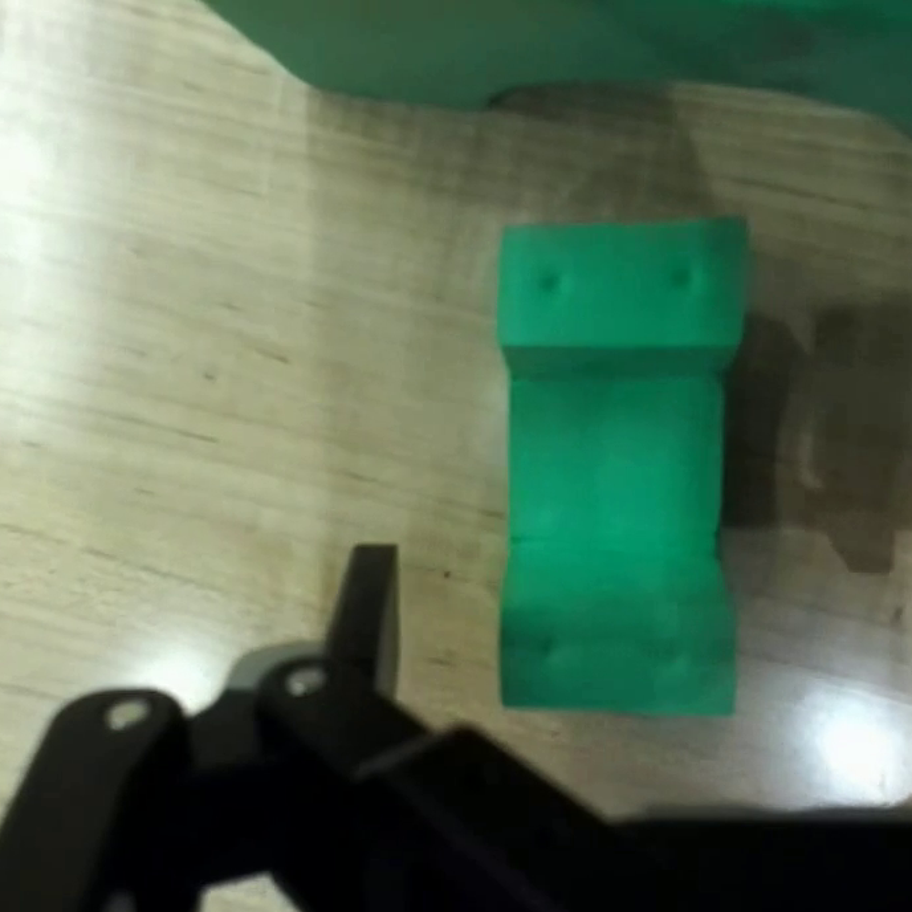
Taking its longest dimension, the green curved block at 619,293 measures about 7.5 centimetres.
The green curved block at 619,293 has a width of 3.6 centimetres.
